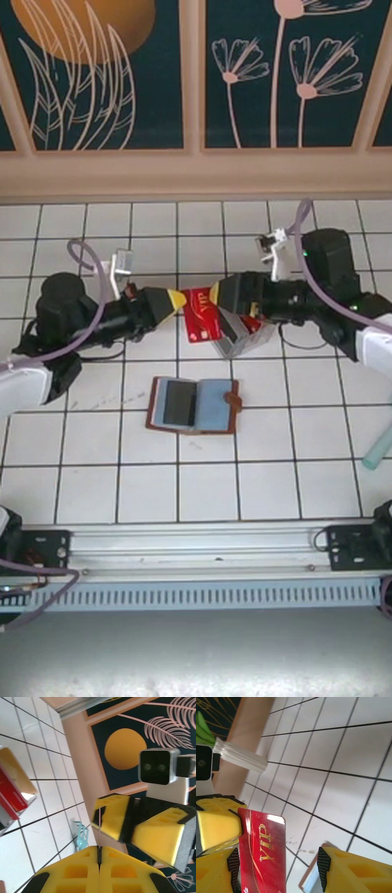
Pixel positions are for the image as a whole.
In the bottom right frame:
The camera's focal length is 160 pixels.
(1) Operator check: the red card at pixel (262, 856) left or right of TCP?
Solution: Left.
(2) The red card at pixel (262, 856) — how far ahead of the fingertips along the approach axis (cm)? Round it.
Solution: ~2 centimetres.
